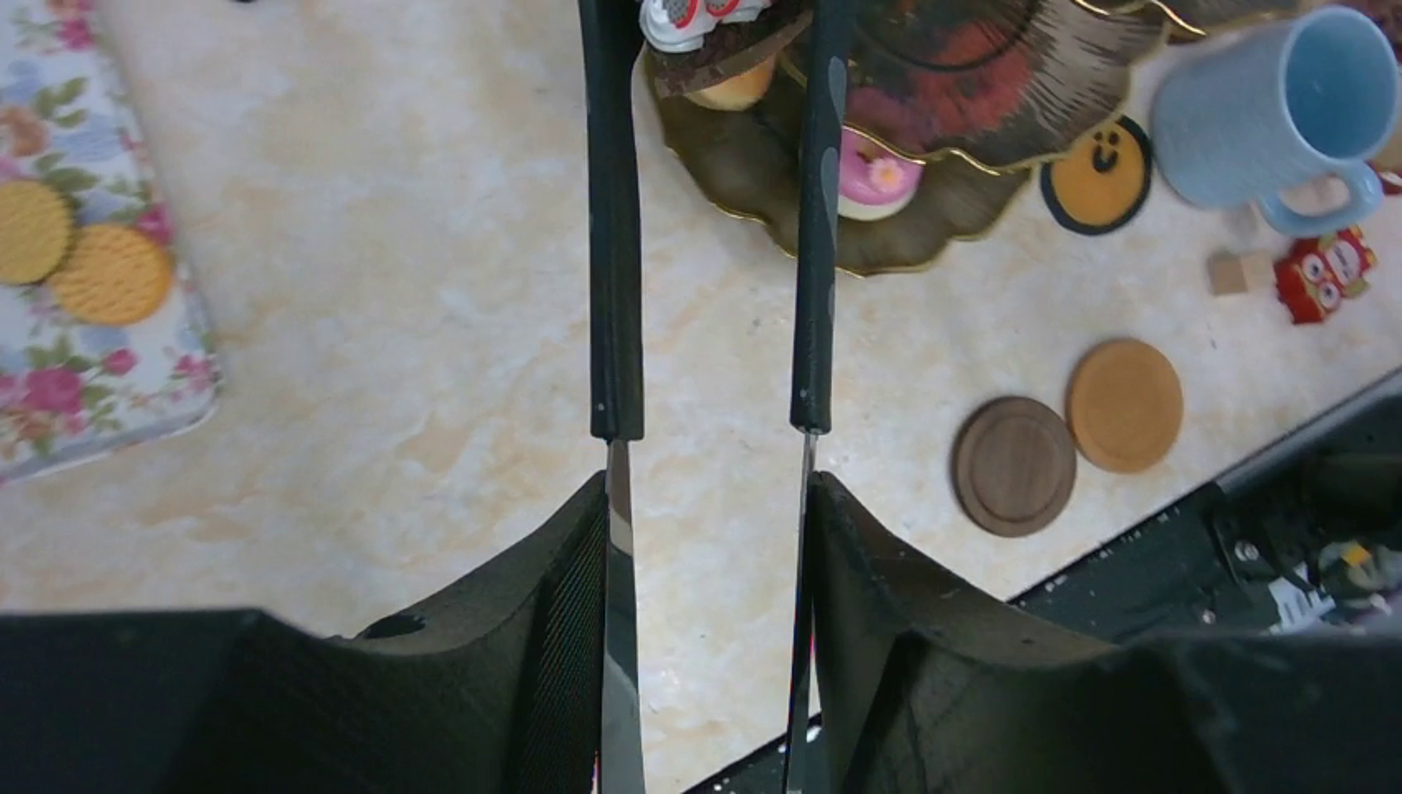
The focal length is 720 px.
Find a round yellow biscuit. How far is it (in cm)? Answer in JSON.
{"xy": [109, 285], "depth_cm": 33.5}
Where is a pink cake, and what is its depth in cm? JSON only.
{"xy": [878, 177], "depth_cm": 38.8}
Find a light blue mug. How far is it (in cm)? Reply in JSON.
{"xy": [1277, 108], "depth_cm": 40.5}
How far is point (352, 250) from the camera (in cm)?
37.2
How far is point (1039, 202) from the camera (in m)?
0.465
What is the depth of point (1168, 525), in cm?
48.8
